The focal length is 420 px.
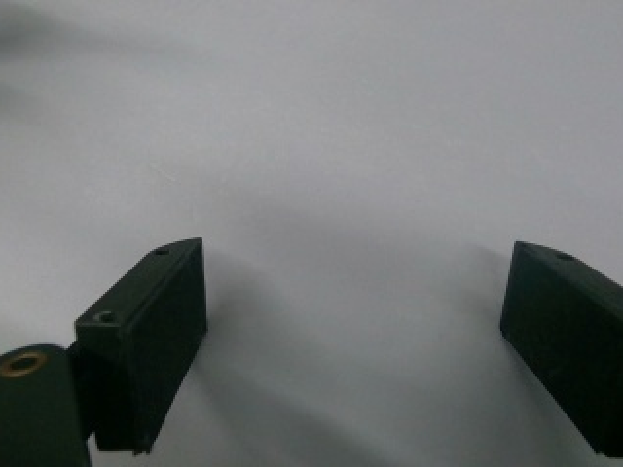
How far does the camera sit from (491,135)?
0.135m

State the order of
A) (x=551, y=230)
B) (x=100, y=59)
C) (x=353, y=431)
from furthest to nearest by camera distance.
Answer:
1. (x=100, y=59)
2. (x=551, y=230)
3. (x=353, y=431)

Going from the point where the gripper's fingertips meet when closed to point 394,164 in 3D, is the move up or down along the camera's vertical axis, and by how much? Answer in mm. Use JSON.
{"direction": "up", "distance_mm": 28}

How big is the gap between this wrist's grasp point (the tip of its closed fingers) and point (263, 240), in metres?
0.023

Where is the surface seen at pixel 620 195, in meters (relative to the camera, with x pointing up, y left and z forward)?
(0.011, -0.091, 0.123)

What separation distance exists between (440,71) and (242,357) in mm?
119

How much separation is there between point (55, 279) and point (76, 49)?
9.4 centimetres

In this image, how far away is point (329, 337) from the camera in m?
0.102

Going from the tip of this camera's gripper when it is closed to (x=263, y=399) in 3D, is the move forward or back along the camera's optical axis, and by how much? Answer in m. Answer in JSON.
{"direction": "back", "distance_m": 0.018}

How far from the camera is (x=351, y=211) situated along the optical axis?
0.120 meters

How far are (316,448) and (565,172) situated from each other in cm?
10.7

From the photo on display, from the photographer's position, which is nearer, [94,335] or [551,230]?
[94,335]

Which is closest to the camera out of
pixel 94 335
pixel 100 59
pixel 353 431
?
pixel 94 335

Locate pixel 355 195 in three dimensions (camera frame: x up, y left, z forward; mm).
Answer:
(11, -13, 123)

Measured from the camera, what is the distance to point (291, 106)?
0.141 meters

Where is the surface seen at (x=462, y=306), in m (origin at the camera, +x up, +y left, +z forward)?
(-0.018, -0.038, 0.106)

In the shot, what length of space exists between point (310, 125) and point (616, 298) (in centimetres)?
9.7

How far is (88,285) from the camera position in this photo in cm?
10.9

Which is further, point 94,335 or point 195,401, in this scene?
point 195,401

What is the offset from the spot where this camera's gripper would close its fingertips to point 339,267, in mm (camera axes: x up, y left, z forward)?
(-2, 2, -1)

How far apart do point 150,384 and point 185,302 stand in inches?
0.67

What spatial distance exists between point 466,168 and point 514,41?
0.224 feet

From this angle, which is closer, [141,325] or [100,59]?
[141,325]

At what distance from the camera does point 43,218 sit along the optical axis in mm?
118

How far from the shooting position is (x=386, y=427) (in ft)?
0.300

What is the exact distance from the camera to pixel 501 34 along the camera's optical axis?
6.34 inches

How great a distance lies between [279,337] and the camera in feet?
0.334
